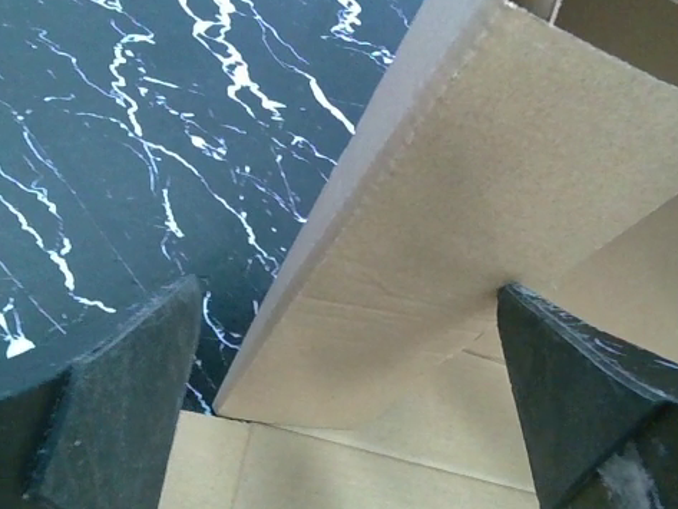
What's the spatial distance between the point at x=629, y=387 and the point at x=486, y=205 in m?
Approx. 0.051 m.
What's the spatial distance between the point at x=650, y=387 and the point at x=612, y=346 in m?
Approx. 0.021 m.
What's the spatial distance between the point at x=423, y=134 and the point at x=609, y=211 in m?
Approx. 0.049 m.
Is the point at x=609, y=211 nearer than 0.2 m to the camera or not? Answer yes or no.
Yes.
